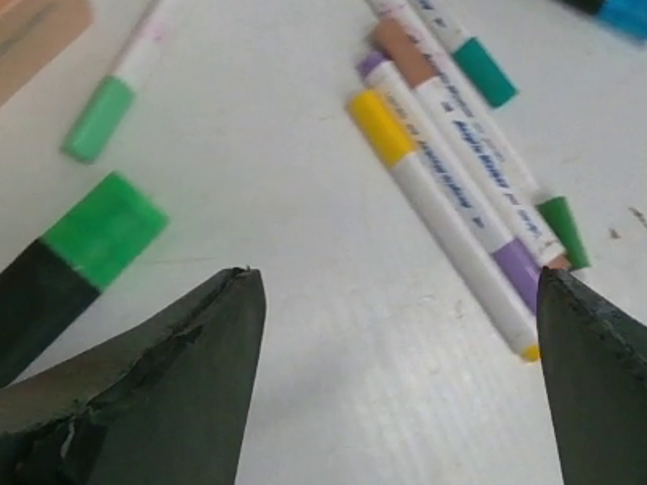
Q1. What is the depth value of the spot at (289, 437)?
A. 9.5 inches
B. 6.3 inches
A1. A

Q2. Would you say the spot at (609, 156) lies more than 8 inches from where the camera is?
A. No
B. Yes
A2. B

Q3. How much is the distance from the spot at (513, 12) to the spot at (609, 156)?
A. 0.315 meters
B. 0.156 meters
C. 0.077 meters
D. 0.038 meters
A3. C

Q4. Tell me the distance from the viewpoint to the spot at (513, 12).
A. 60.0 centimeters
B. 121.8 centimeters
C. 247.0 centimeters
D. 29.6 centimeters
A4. D

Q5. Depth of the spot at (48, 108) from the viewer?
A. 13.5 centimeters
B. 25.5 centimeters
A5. B

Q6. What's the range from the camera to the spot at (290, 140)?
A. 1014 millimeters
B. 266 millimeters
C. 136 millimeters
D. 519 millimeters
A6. B

